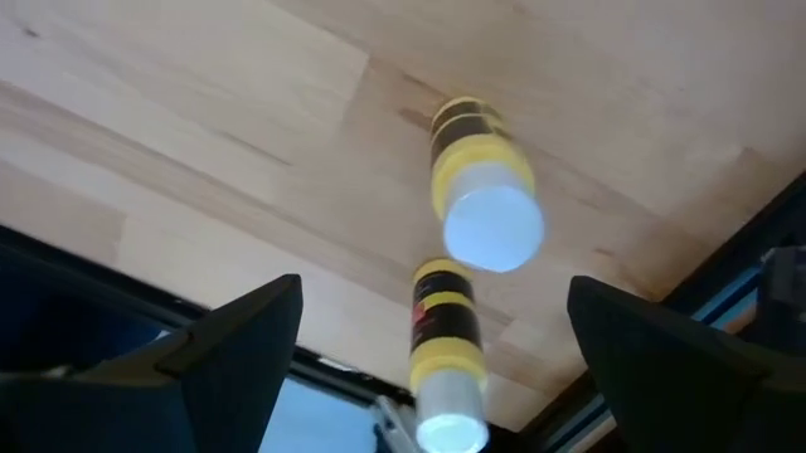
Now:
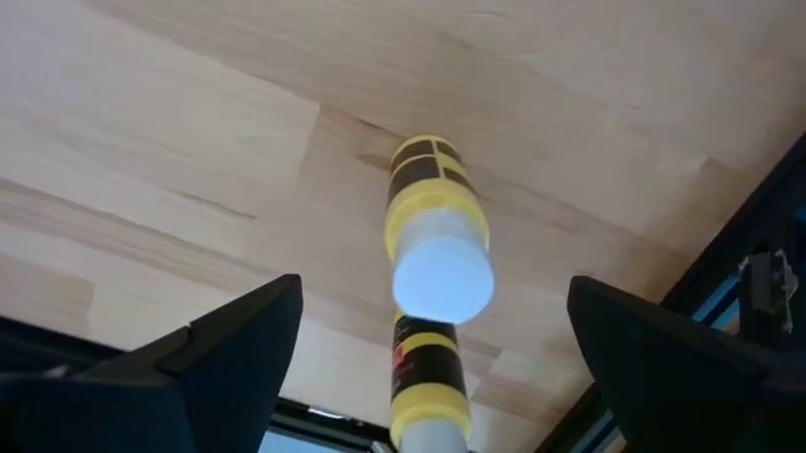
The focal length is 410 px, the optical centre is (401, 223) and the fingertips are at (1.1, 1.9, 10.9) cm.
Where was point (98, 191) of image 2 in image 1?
[135, 121]
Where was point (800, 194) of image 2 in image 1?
out of view
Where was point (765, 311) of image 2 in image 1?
[783, 301]
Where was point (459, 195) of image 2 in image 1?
[509, 152]
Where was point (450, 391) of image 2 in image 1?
[469, 347]
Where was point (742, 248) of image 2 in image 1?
[768, 240]
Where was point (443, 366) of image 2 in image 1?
[464, 324]
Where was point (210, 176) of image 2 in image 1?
[250, 118]
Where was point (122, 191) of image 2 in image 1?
[159, 124]
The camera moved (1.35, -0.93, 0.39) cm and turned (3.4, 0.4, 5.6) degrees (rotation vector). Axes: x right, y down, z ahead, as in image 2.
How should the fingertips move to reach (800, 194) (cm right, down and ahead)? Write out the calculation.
Same point in image 1: out of view, so can't triangulate
Estimated depth ≈ 17.9 cm
Right of the camera ≈ 17.6 cm
Down from the camera ≈ -1.3 cm
From the fingertips = (right, down, depth) − fingertips = (17.6, -1.3, 17.9) − (1.1, 1.9, 10.9) = (16.5, -3.2, 7.0) cm
Would the fingertips close on that exact spot? no
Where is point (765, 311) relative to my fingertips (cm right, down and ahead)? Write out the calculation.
Same point in image 1: (783, 301)
Lens distortion: small
With the camera's turn undone = (783, 301) rotated by (-3.4, -0.4, -5.6) degrees = (789, 288)
Disparity in x = 789 − 765 = 24 px
Pixels from centre = 789 − 401 = 388 px
Depth = (focal length × move right − pixels from centre × move ahead) / disparity = (410 × 1.35 − 388 × 0.39) / 24 = (553.5 − 151.32) / 24 = 402.18 / 24 = 16.8 cm
Right of the camera ≈ 15.1 cm
Down from the camera ≈ 3.7 cm
From the fingertips = (right, down, depth) − fingertips = (15.1, 3.7, 16.8) − (1.1, 1.9, 10.9) = (14.0, 1.8, 5.9) cm
Would the fingertips close on that exact spot? no
